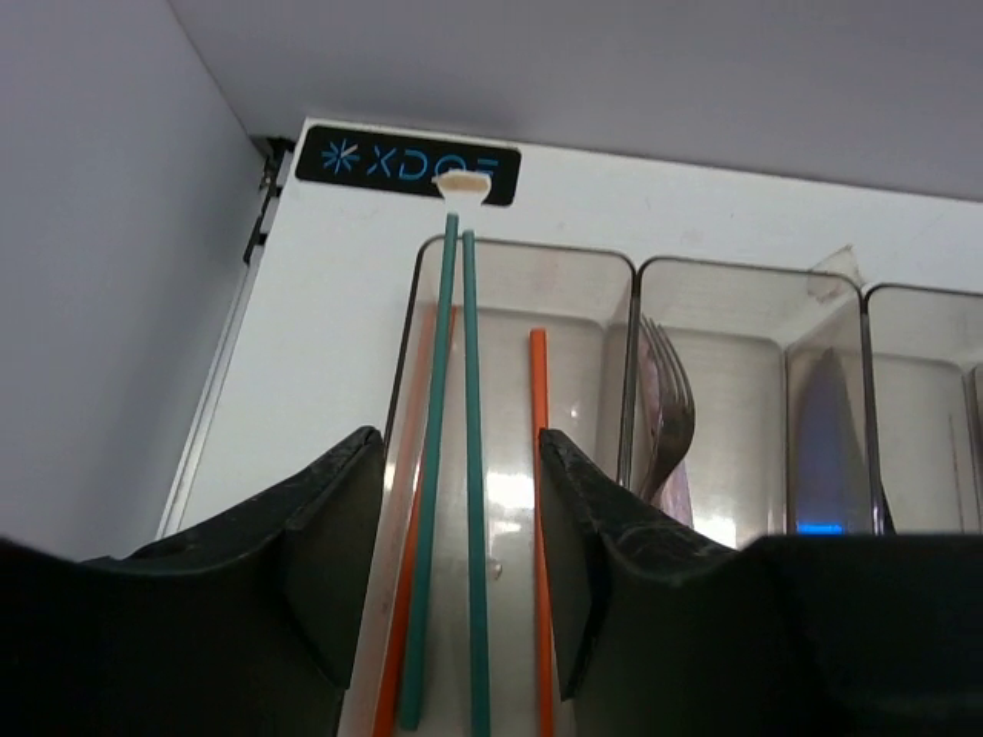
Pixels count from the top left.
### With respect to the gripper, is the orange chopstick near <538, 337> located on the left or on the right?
It's right for the orange chopstick near <538, 337>.

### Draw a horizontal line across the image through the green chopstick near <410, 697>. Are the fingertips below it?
No.

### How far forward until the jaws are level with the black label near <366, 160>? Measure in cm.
It's 19.1 centimeters.

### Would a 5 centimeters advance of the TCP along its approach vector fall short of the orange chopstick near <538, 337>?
yes

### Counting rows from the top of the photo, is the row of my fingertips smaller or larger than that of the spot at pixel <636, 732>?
The row number is smaller for the fingertips.

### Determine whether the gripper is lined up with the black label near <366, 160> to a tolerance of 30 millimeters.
no

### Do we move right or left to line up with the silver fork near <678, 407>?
My answer: right.

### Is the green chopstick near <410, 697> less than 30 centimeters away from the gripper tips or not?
yes

